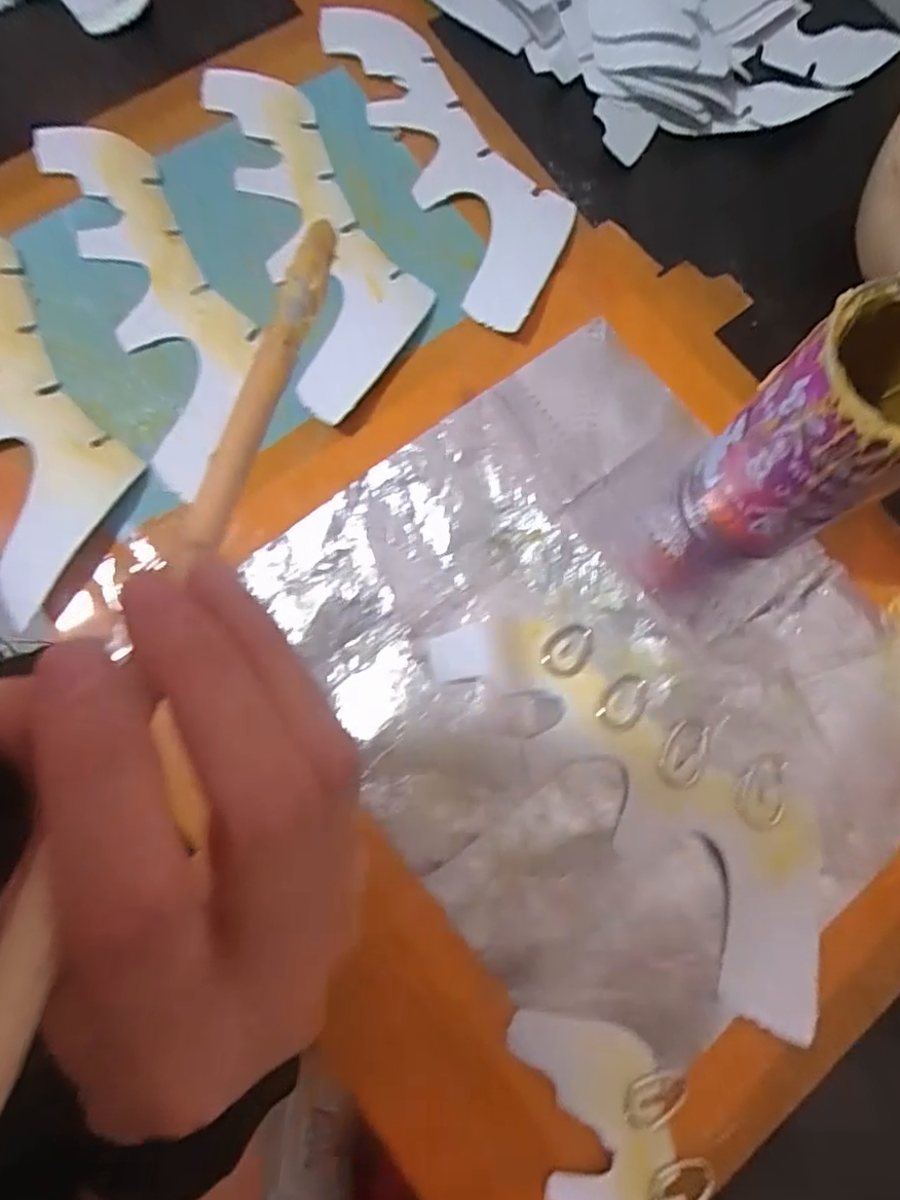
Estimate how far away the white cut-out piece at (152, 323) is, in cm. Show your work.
Edge pixels: (46, 129), (189, 500)
Real size ~ 19.9 cm
Apparent size = sqrt((189 - 46)**2 + (500 - 129)**2) = 398 px
Focal length ~ 670 px
Depth = focal length * real size / apparent size = 670 * 19.9 / 398 = 33.5 cm
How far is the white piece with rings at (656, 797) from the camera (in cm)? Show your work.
Edge pixels: (446, 632), (810, 1044)
Real size ~ 24.2 cm
Apparent size = sqrt((810 - 446)**2 + (1044 - 632)**2) = 550 px
Depth = focal length * real size / apparent size = 670 * 24.2 / 550 = 29.5 cm
